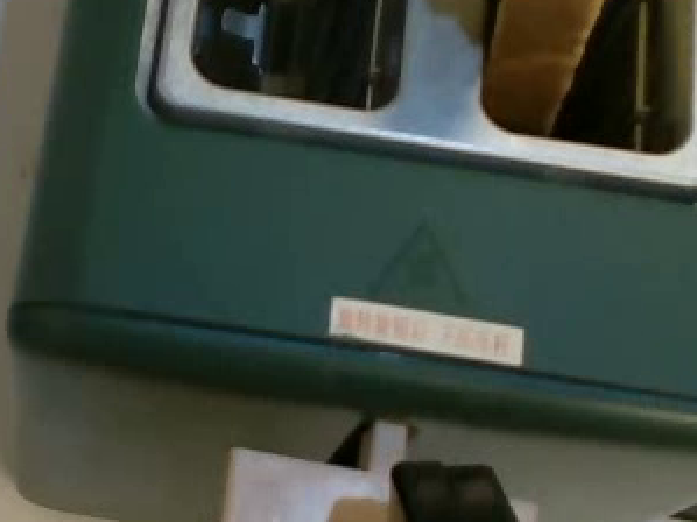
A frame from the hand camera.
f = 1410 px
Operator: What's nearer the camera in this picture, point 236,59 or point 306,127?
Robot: point 306,127
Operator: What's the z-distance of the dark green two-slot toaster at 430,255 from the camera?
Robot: about 221 mm
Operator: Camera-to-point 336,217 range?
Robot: about 220 mm
